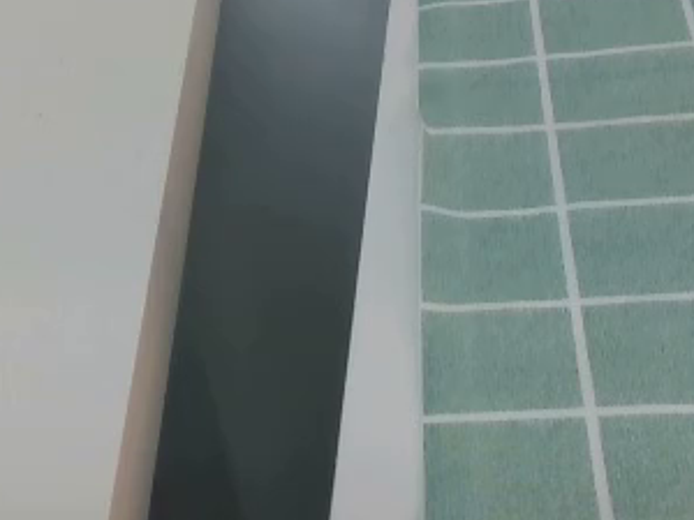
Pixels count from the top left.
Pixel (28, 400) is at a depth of 0.385 m.
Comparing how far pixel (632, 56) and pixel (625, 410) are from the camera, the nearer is pixel (625, 410).
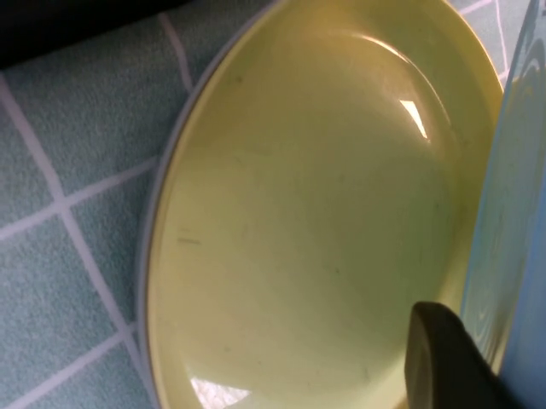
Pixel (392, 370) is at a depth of 0.228 m.
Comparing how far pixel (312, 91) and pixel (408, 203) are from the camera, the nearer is pixel (312, 91).
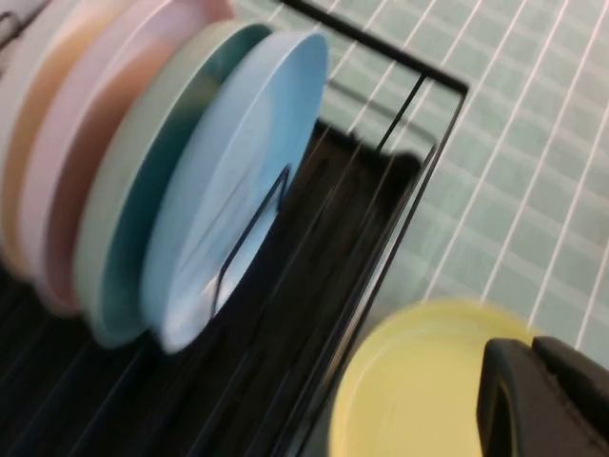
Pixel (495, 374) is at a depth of 0.106 m.
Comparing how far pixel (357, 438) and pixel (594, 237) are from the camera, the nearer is pixel (357, 438).
